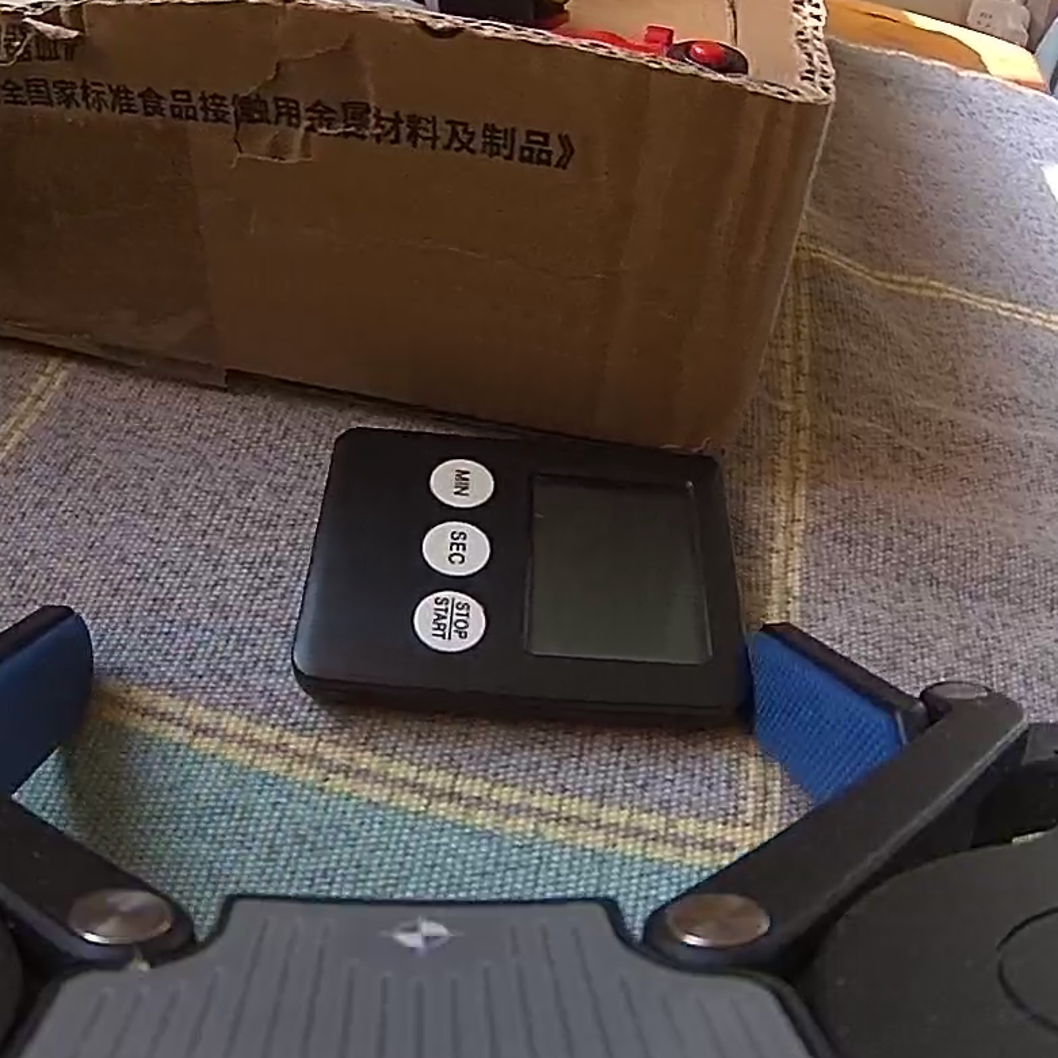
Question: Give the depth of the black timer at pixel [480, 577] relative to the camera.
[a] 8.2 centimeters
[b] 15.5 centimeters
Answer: b

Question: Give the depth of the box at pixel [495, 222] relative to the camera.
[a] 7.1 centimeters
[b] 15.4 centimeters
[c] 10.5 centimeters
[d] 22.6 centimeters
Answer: b

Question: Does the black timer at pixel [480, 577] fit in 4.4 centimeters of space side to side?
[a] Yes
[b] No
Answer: b

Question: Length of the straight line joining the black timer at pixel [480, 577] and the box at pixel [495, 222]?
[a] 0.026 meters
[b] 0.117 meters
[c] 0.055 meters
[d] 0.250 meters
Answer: c

